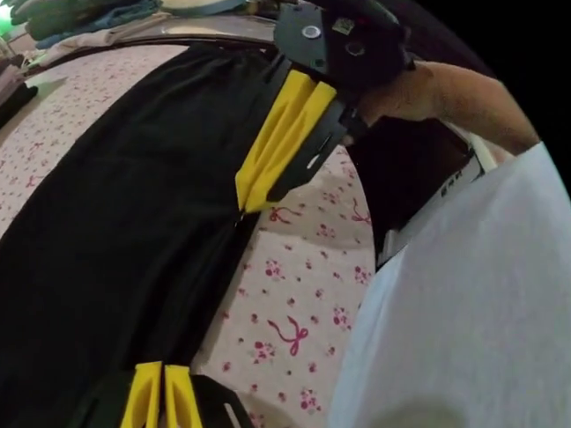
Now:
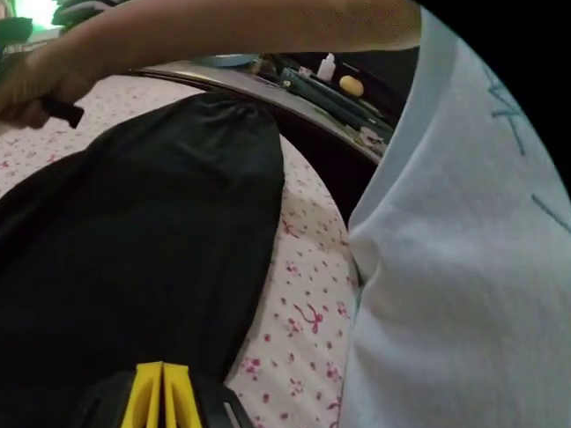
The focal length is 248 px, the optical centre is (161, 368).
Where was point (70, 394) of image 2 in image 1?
[48, 427]
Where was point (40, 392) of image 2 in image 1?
[30, 424]
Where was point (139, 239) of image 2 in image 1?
[94, 274]
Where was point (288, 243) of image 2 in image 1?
[273, 235]
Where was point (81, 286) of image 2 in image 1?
[50, 334]
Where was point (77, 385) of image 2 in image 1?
[53, 420]
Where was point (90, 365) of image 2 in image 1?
[60, 404]
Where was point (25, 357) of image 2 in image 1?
[19, 397]
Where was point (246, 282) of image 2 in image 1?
[197, 309]
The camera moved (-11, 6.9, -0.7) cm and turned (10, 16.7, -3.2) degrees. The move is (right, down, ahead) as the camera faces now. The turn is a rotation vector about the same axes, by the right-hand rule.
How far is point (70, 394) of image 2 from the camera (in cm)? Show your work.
Same point in image 1: (48, 427)
Lens distortion: too large to triangulate
Estimated depth ≈ 18.6 cm
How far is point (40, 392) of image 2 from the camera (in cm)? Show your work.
Same point in image 1: (30, 424)
Lens distortion: too large to triangulate
Estimated depth ≈ 18.4 cm
